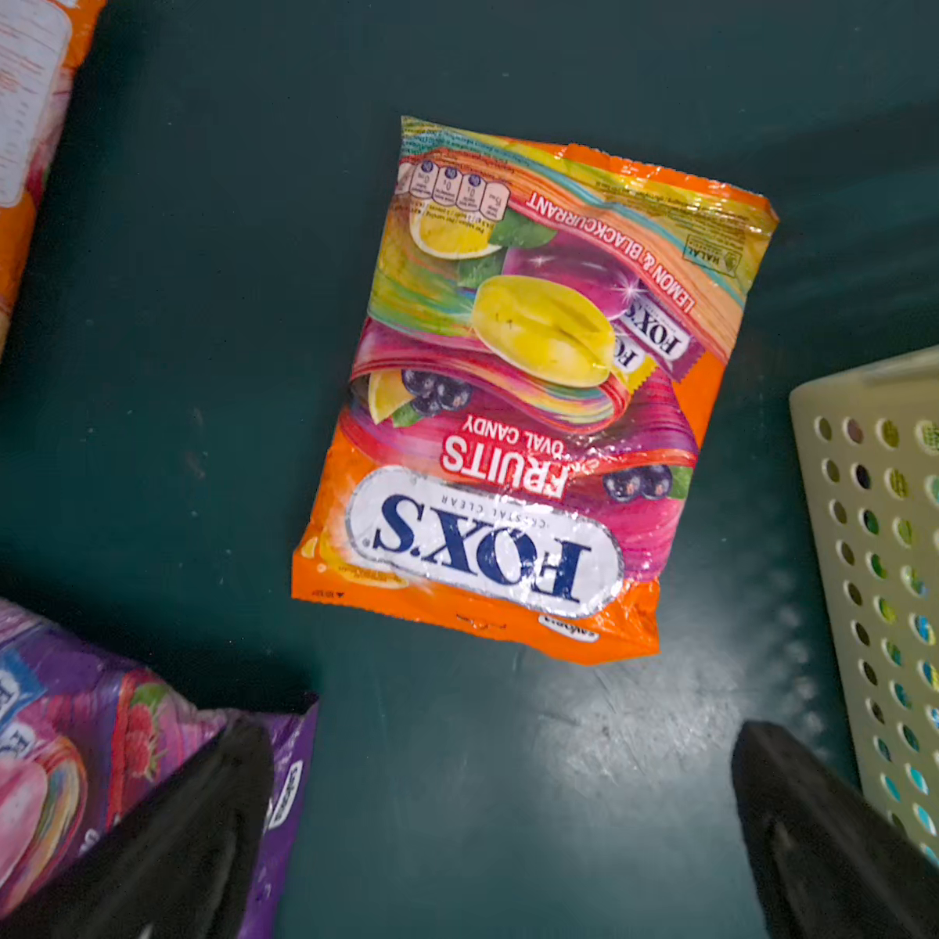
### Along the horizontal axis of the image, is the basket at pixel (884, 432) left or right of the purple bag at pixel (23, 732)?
Right

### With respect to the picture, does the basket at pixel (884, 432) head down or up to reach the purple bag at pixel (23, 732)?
Down

